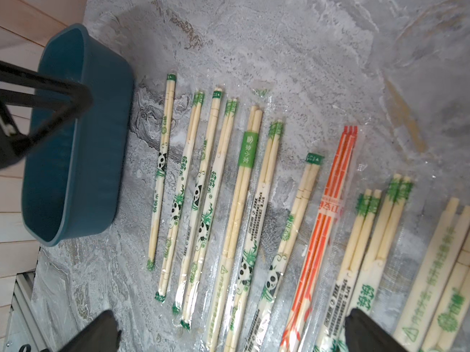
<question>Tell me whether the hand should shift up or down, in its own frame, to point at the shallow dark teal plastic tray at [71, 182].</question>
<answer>Shift down.</answer>
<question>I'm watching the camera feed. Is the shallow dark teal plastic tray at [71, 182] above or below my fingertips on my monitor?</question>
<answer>The shallow dark teal plastic tray at [71, 182] appears above the fingertips in the camera image.</answer>
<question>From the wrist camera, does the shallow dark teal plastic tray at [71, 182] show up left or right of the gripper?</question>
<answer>Left, no doubt.</answer>
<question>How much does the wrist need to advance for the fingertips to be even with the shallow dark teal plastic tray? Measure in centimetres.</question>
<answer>About 16.9 cm along the axis.</answer>
